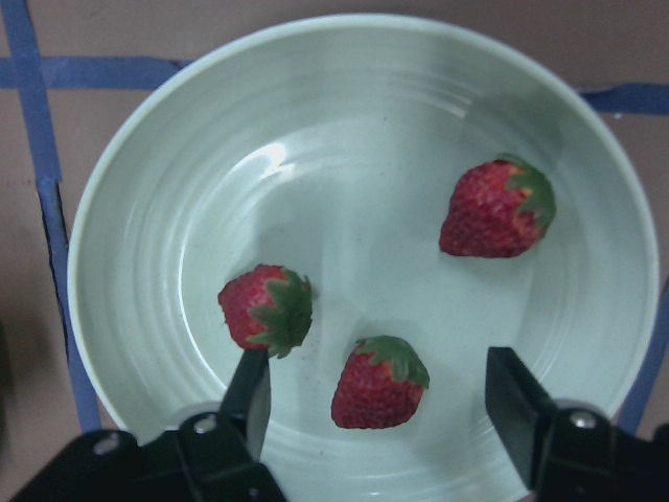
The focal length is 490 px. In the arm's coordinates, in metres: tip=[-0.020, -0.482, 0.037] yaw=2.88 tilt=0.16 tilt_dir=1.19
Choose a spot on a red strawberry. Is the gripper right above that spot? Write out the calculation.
Red strawberry: at (384, 379)
Going straight down, the gripper lands at: (375, 322)
Gap right in the image ≈ 0.002 m
Gap up in the image ≈ -0.012 m
Image right, in the arm's axes = (cos(yaw), sin(yaw)) = (cos(2.88), sin(2.88)) = (-0.966, 0.259)
Image up, in the arm's axes = (-sin(yaw), cos(yaw)) = (-0.259, -0.966)
Move = gap right × image right + gap up × image up = 0.002 × (-0.966, 0.259) + (-0.012) × (-0.259, -0.966) = (0.001, 0.012) m
Goal = tip + move = (-0.020, -0.482) + (0.001, 0.012) = (-0.019, -0.470) m
Distance to move = √(0.001² + 0.012²) = 0.012 m
Lined up (within 0.02 m)? 0.012 < 0.02, so yes
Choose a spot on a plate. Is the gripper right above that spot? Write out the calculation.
Plate: at (309, 149)
Going straight down, the gripper lands at: (375, 322)
Gap right in the image ≈ -0.022 m
Gap up in the image ≈ 0.068 m
Image right, in the arm's axes = (cos(yaw), sin(yaw)) = (cos(2.88), sin(2.88)) = (-0.966, 0.259)
Image up, in the arm's axes = (-sin(yaw), cos(yaw)) = (-0.259, -0.966)
Move = gap right × image right + gap up × image up = -0.022 × (-0.966, 0.259) + 0.068 × (-0.259, -0.966) = (0.004, -0.071) m
Goal = tip + move = (-0.020, -0.482) + (0.004, -0.071) = (-0.016, -0.553) m
Distance to move = √(0.004² + (-0.071)²) = 0.071 m
Lined up (within 0.02 m)? 0.071 ≥ 0.02, so no
